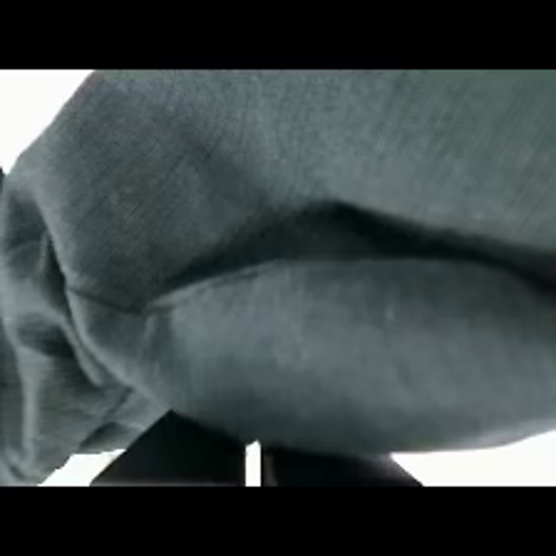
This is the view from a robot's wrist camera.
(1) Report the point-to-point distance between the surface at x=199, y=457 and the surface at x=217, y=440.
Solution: 0.9 cm
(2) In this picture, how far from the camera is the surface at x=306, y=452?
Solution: 10.7 cm
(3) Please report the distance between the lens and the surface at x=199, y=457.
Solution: 10.4 cm
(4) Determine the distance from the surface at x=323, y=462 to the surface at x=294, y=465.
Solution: 0.5 cm
